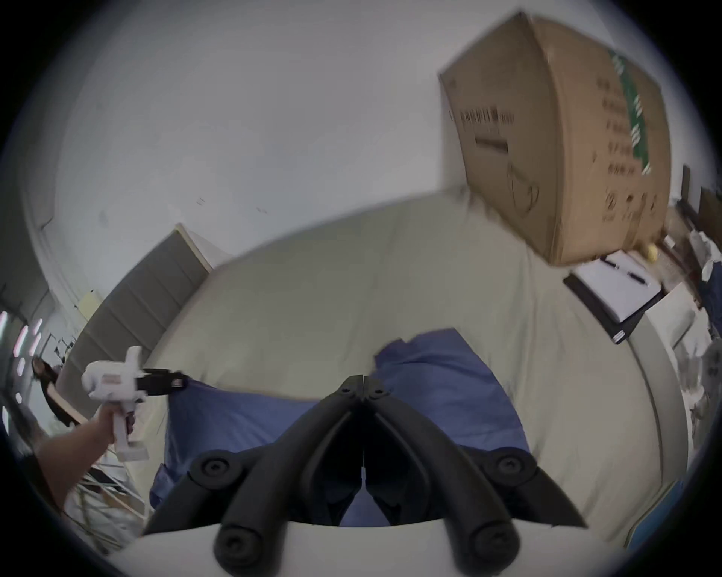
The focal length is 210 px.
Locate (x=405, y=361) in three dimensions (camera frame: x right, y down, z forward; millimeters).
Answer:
(62, 101, 281)

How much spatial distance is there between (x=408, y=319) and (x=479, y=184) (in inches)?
23.38

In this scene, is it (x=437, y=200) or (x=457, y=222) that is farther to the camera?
(x=437, y=200)

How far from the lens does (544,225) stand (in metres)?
0.308

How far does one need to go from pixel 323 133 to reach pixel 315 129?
0.039 m

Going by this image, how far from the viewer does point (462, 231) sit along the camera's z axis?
0.500 m

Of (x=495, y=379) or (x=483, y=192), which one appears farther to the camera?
(x=483, y=192)

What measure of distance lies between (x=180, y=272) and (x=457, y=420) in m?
1.382

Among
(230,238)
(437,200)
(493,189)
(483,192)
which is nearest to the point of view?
(493,189)

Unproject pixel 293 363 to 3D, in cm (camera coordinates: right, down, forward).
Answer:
(-12.3, 13.8, 36.6)

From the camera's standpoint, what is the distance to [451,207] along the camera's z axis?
0.623 metres

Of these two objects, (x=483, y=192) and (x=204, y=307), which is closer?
(x=483, y=192)

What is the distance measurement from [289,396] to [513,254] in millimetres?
515

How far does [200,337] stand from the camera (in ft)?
1.894

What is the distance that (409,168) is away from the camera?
0.762 meters

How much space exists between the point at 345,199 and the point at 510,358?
845mm

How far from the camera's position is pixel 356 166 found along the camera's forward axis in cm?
77.5

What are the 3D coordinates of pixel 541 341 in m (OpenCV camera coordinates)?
(0.260, 0.076, 0.229)

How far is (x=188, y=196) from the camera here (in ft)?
2.804

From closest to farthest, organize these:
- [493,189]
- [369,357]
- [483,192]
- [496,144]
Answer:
1. [369,357]
2. [496,144]
3. [493,189]
4. [483,192]

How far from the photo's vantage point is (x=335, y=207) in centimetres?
90.2

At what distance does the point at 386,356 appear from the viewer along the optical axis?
303 millimetres

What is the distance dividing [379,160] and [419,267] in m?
0.557
